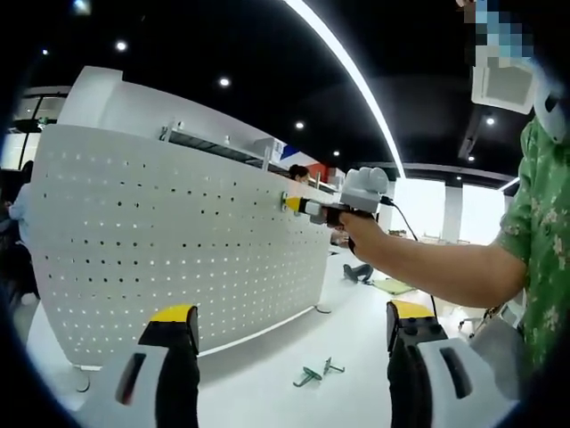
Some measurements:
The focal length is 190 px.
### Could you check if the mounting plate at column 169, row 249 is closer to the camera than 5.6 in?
No.

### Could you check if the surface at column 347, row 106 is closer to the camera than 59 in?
No.

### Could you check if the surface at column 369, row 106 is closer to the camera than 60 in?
No.

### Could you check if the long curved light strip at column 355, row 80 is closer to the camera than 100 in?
Yes.

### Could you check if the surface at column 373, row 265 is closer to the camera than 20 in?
Yes.

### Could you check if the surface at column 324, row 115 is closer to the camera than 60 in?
No.

